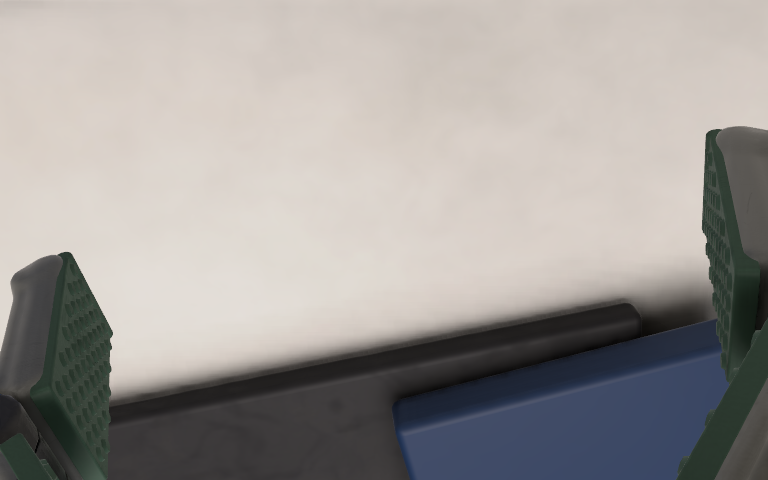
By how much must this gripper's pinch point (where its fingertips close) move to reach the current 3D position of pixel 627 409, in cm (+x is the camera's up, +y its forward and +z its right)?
(-10.1, 25.8, 14.4)

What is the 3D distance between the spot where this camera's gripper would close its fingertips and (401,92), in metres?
0.214

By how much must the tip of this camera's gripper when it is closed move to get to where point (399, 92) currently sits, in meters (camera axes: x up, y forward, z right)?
(0.075, 0.201, 0.007)

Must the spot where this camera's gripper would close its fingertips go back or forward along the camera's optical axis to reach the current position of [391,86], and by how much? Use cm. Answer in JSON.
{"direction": "forward", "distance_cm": 19.9}

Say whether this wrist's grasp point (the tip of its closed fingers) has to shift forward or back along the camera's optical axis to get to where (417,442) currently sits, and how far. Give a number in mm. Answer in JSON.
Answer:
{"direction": "forward", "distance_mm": 255}

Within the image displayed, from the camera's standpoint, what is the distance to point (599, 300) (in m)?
0.441

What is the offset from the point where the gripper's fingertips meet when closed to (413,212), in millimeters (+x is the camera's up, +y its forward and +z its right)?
(15, 237, 16)

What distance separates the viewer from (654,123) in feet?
1.253

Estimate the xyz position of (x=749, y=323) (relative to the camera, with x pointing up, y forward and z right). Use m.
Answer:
(-0.013, 0.111, 0.058)

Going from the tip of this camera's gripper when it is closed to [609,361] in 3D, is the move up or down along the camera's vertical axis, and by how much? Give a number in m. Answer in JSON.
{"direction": "down", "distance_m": 0.072}

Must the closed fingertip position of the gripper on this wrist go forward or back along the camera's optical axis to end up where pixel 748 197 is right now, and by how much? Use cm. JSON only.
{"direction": "back", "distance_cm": 3.8}

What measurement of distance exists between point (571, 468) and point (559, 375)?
0.065 meters

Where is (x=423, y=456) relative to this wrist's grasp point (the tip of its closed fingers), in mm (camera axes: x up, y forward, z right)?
(-129, 260, 23)

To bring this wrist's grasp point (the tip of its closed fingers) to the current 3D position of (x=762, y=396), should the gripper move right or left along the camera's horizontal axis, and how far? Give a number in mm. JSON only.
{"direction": "right", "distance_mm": 46}

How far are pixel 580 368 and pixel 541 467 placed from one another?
6.8 cm

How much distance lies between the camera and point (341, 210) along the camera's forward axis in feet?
1.281

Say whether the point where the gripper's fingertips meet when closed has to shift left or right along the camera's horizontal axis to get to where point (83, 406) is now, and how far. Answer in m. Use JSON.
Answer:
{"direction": "left", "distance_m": 0.056}

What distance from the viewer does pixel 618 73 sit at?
0.365 meters

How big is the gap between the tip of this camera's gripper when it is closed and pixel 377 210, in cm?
23.5

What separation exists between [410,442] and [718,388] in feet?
0.607
